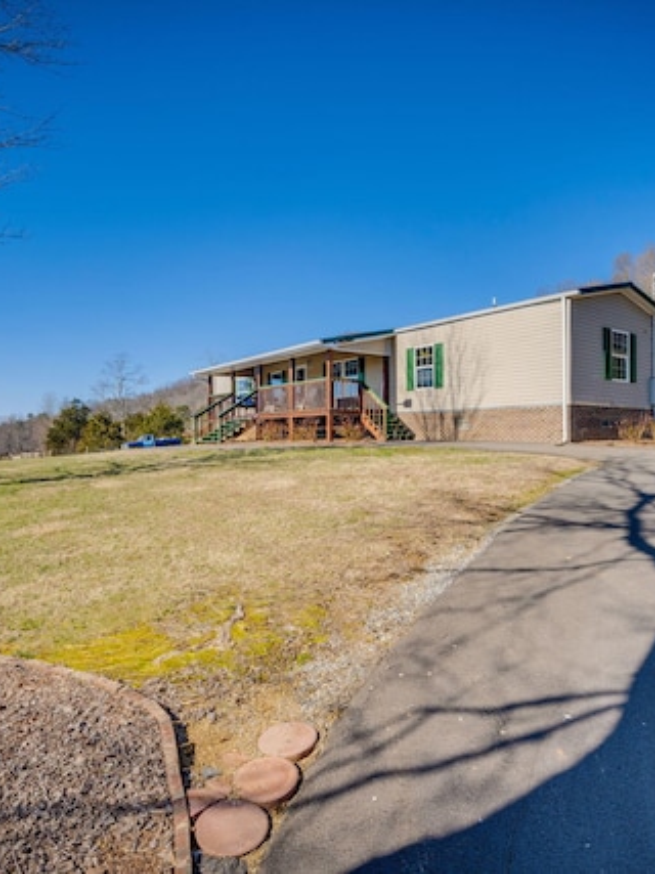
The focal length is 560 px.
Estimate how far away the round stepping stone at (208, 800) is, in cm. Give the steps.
Edges: (189, 815), (227, 790)
Physical size ≈ 19.1 cm
Size in the image = √((227 − 189)² + (815 − 790)²) = 45 px
Distance from the camera = focal length × physical size ÷ size in the image = 560 × 19.1 ÷ 45 = 237.7 cm
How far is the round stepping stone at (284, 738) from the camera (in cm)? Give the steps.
Edges: (257, 741), (317, 741)
Physical size ≈ 29.2 cm
Size in the image = 317 − 257 = 60 px
Distance from the camera = focal length × physical size ÷ size in the image = 560 × 29.2 ÷ 60 = 272.5 cm
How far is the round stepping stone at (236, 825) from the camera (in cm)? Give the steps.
Edges: (192, 828), (271, 828)
Physical size ≈ 30.7 cm
Size in the image = 271 − 192 = 79 px
Distance from the camera = focal length × physical size ÷ size in the image = 560 × 30.7 ÷ 79 = 217.6 cm
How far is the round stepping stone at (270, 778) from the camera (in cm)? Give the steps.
Edges: (232, 781), (300, 781)
Physical size ≈ 29.6 cm
Size in the image = 300 − 232 = 68 px
Distance from the camera = focal length × physical size ÷ size in the image = 560 × 29.6 ÷ 68 = 243.8 cm
